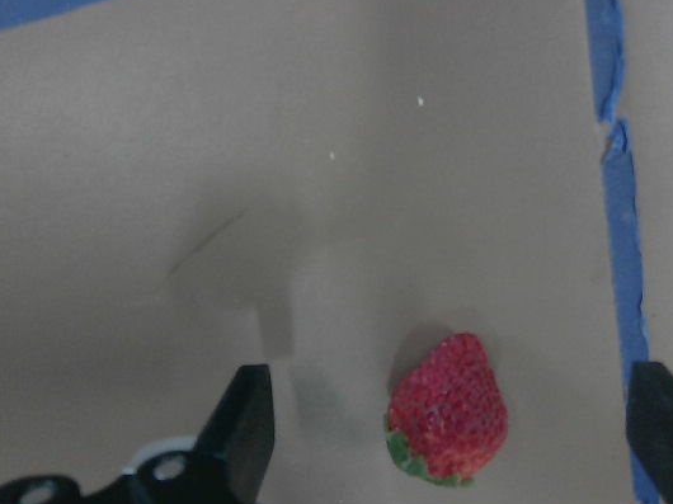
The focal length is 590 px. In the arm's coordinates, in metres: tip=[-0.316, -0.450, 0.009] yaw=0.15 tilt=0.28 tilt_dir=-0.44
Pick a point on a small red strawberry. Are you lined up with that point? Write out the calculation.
Small red strawberry: at (448, 411)
Going straight down, the gripper lands at: (448, 378)
Error right in the image ≈ -0.003 m
Error up in the image ≈ -0.004 m
Image right, in the arm's axes = (cos(yaw), sin(yaw)) = (cos(0.15), sin(0.15)) = (0.989, 0.149)
Image up, in the arm's axes = (-sin(yaw), cos(yaw)) = (-0.149, 0.989)
Move = error right · image right + error up · image up = -0.003 · (0.989, 0.149) + (-0.004) · (-0.149, 0.989) = (-0.002, -0.004) m
Goal = tip + move = (-0.316, -0.450) + (-0.002, -0.004) = (-0.318, -0.454) m
Distance to move = √((-0.002)² + (-0.004)²) = 0.004 m
Lined up (within 0.02 m)? 0.004 < 0.02, so yes
